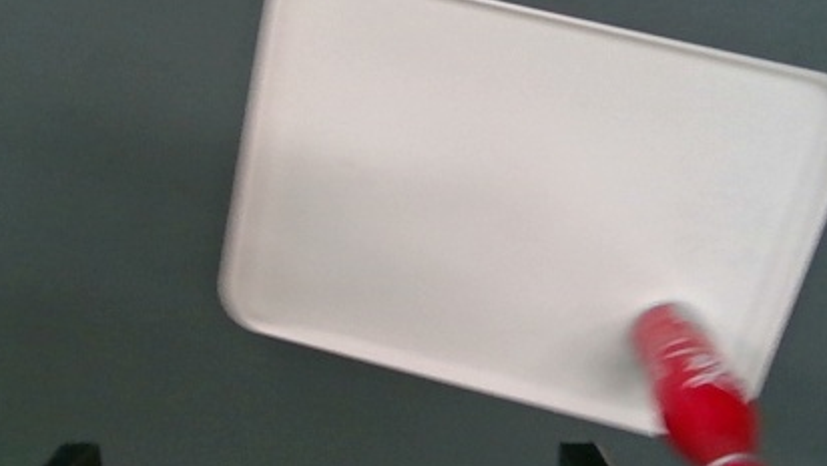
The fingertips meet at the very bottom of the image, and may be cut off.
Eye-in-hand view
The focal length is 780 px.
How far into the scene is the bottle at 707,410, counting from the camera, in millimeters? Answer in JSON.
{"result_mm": 399}
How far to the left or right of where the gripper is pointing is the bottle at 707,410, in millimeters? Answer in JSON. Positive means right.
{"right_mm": 184}
